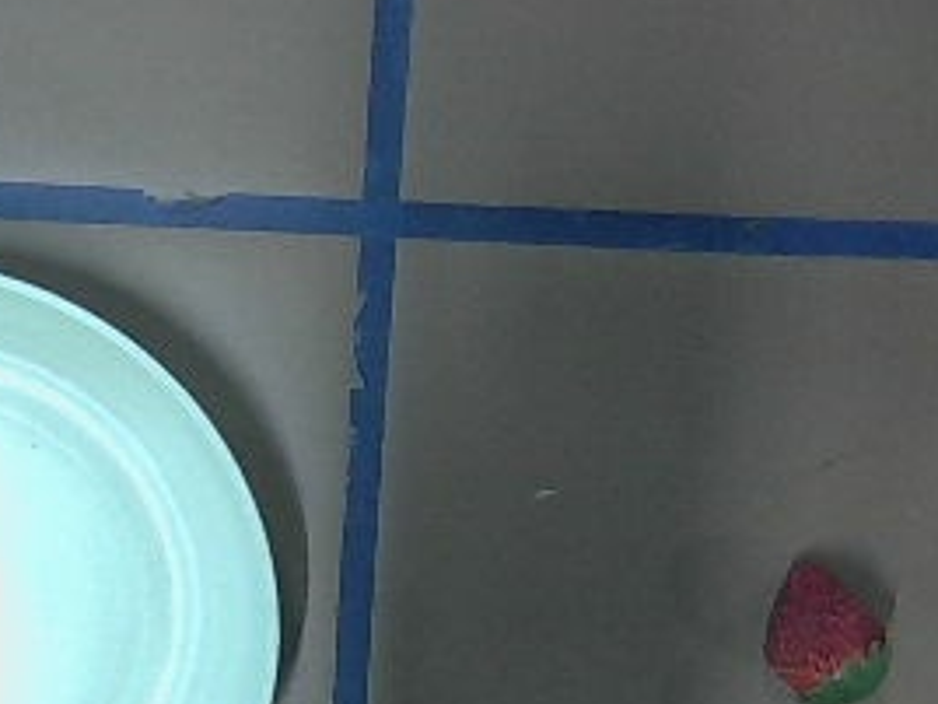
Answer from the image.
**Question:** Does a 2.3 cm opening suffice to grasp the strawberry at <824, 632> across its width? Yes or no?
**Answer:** No

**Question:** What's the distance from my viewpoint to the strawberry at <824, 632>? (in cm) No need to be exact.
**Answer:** I'd estimate 44 cm.

